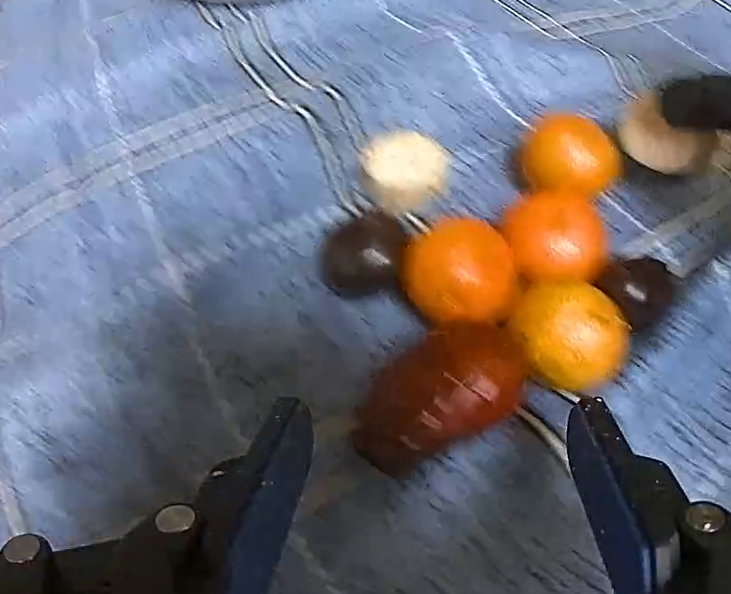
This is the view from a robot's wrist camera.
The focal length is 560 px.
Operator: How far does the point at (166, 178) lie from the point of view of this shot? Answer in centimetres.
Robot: approximately 20.3 centimetres
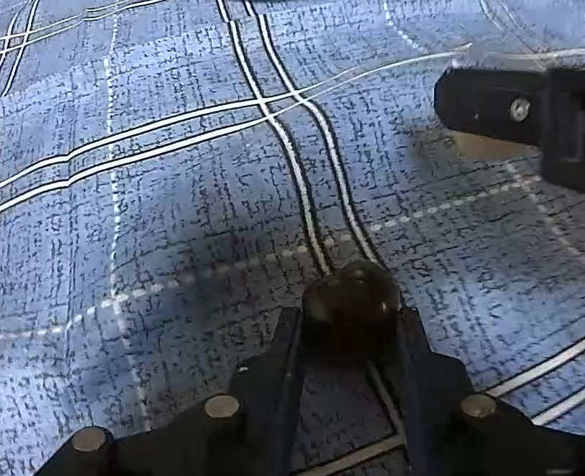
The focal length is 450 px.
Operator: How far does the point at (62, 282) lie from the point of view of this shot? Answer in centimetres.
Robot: approximately 14.4 centimetres
